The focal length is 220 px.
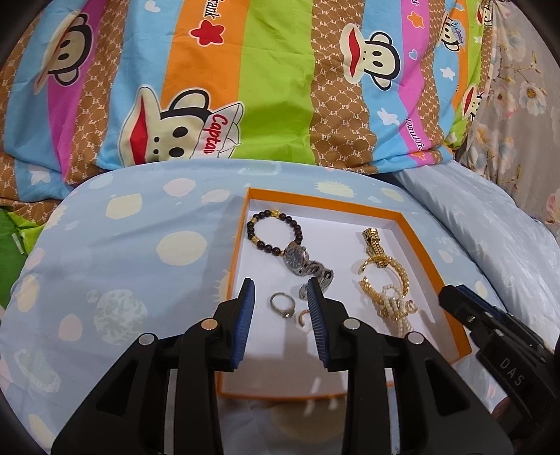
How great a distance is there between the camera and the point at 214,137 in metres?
0.340

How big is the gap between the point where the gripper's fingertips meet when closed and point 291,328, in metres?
0.050

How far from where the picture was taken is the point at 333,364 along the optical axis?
0.065 metres

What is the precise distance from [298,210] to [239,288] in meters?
0.125

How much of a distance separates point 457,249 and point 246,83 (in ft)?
1.548

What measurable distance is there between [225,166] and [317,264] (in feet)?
0.708

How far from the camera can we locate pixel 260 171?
13.04 inches

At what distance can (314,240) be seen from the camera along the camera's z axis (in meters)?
0.235

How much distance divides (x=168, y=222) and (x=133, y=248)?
0.050 m

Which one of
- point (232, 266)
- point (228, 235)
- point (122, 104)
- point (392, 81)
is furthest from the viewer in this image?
point (392, 81)

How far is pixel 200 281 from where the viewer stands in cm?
17.1

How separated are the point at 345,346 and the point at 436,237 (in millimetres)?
329

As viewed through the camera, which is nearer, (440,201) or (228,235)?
(228,235)

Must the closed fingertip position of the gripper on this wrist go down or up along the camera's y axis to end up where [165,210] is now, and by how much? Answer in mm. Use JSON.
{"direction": "up", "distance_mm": 54}

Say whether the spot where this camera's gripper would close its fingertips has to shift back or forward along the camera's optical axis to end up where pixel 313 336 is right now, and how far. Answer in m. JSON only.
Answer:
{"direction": "forward", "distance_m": 0.021}

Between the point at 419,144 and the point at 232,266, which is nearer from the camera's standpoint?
the point at 232,266

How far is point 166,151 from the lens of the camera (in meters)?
0.305

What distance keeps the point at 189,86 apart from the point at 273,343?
0.376 m

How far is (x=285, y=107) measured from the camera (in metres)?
0.349

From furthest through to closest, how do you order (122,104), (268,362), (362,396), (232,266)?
(122,104) > (232,266) > (268,362) > (362,396)

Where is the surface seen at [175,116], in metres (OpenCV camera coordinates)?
(-0.169, -0.180, 0.288)

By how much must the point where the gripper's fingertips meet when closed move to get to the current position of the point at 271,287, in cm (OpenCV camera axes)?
(-0.7, 1.7, 5.0)

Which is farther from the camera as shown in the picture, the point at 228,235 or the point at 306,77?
the point at 306,77

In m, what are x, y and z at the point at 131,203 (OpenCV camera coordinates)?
(-0.187, -0.031, 0.224)

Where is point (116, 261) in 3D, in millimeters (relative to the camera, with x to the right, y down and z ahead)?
(-155, 32, 160)

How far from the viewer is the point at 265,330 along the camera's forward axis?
15.0cm

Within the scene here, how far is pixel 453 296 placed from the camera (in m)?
0.116
